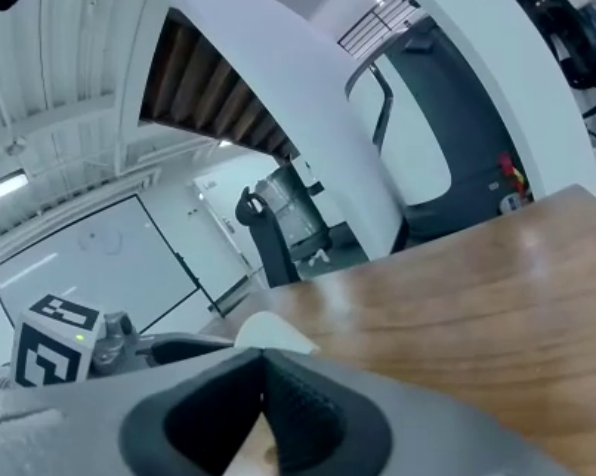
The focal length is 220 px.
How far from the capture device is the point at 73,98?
3.988 ft

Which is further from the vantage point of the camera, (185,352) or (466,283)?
(466,283)

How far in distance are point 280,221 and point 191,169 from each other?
2.240 m

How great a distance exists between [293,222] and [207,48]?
1.985m

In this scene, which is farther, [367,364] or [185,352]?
[367,364]

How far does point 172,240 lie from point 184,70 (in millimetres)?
2347

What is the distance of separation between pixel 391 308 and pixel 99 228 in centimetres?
137.2

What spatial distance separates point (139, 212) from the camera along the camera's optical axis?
1084 mm

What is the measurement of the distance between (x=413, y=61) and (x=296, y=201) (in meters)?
1.639

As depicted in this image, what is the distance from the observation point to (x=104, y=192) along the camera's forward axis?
7.838ft

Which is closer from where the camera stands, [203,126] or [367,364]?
[367,364]

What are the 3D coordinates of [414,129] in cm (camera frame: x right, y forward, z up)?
(61.2, 104.4, 55.0)

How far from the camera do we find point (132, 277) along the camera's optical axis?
1004 millimetres

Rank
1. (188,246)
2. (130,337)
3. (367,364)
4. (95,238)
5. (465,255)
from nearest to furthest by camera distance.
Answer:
1. (130,337)
2. (367,364)
3. (465,255)
4. (95,238)
5. (188,246)

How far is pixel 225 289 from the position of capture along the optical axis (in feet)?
11.230

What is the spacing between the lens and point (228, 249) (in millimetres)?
3663

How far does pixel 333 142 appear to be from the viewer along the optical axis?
1.278 m

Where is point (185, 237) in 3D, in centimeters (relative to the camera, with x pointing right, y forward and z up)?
(-176.2, 322.9, 1.1)

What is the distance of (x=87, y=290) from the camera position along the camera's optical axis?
854mm

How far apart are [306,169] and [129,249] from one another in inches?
61.72

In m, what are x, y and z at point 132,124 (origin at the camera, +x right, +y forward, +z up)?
(-1.741, 1.845, 1.241)

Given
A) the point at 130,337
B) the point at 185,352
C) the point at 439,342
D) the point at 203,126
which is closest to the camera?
the point at 130,337

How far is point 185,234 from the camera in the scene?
3241 mm
